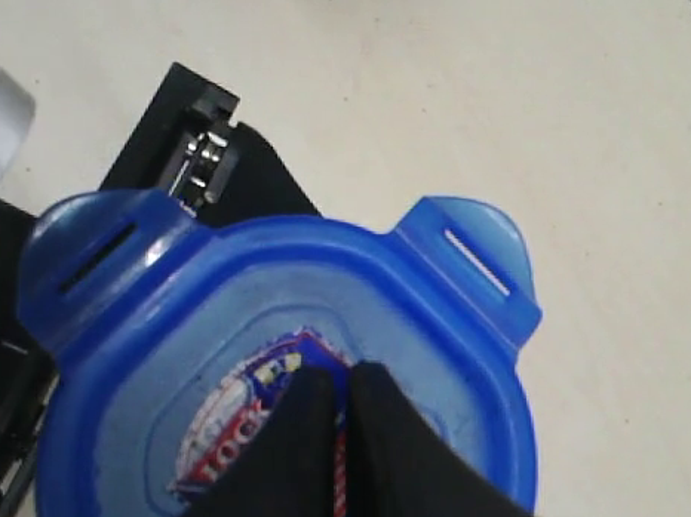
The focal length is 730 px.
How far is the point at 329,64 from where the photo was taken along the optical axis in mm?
315

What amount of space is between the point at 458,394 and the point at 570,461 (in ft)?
0.70

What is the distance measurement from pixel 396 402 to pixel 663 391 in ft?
0.87

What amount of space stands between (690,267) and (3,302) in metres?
0.30

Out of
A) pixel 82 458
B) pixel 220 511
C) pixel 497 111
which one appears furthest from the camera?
pixel 497 111

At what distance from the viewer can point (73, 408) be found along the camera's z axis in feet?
0.35

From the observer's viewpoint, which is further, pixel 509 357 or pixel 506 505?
pixel 509 357

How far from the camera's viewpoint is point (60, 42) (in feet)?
0.95

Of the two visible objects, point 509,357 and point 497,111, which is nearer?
point 509,357

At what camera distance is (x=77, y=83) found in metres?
0.29

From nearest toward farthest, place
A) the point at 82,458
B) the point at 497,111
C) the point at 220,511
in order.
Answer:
the point at 220,511
the point at 82,458
the point at 497,111

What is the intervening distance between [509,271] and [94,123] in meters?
0.21

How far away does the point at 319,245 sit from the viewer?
0.12 meters

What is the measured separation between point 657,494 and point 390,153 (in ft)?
0.60

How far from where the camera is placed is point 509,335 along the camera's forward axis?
5.03 inches

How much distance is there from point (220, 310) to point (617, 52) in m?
0.29

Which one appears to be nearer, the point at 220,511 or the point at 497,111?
the point at 220,511

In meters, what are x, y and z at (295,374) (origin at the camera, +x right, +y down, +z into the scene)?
(-0.008, 0.018, 0.113)

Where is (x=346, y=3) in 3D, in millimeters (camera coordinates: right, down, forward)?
(0, -112, 321)

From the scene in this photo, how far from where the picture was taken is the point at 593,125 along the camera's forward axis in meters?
0.34

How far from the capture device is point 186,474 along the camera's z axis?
11.1 cm

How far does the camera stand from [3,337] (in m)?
0.12

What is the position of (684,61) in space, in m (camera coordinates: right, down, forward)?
(0.160, -0.094, 0.357)
